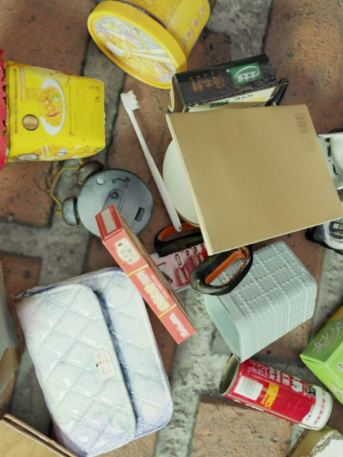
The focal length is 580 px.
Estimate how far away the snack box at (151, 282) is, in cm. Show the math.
Edges: (99, 212), (189, 336)
Physical size ≈ 16.7 cm
Apparent size = √((189 − 99)² + (336 − 212)²) = 153 px
Distance from the camera = focal length × physical size / apparent size = 580 × 16.7 / 153 = 63.3 cm
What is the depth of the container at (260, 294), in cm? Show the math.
Edges: (216, 328), (306, 269)
Physical size ≈ 12.7 cm
Apparent size = √((306 − 216)² + (328 − 269)²) = 108 px
Distance from the camera = focal length × physical size / apparent size = 580 × 12.7 / 108 = 68.2 cm
